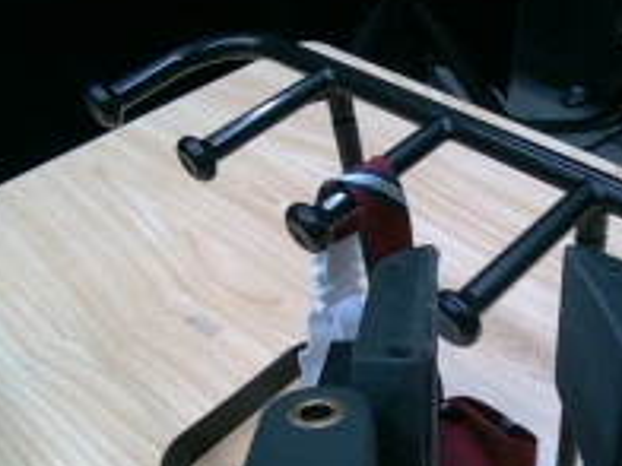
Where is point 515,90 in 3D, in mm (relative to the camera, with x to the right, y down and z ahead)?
(528, -370, 1740)

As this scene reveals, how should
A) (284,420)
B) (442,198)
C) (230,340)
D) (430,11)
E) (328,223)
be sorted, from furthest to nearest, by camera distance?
(430,11) → (442,198) → (230,340) → (328,223) → (284,420)

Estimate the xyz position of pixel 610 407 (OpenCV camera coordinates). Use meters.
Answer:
(0.035, 0.020, 0.075)

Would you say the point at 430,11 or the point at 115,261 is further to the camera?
the point at 430,11

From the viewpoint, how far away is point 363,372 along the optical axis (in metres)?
0.075

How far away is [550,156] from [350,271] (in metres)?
0.063

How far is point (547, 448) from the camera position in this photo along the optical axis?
30.2 centimetres

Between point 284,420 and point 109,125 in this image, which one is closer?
point 284,420

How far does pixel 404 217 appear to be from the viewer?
6.70 inches

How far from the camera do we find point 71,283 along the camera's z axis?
455 millimetres

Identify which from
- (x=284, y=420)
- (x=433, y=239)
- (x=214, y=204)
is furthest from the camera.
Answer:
(x=214, y=204)

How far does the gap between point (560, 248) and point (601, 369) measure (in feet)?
1.125

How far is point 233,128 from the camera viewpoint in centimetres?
19.3

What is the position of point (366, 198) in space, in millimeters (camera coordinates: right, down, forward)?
(14, -8, 166)

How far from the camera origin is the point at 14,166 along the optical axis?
1252 millimetres

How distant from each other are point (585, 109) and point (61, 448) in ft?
5.159

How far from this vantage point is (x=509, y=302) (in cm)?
37.7

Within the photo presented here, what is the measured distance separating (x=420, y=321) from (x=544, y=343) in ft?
0.963

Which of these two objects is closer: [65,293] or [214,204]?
[65,293]

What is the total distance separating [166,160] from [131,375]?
205mm

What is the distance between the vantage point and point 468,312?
0.128 meters

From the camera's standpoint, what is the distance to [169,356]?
1.290 feet

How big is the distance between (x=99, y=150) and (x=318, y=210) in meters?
0.443
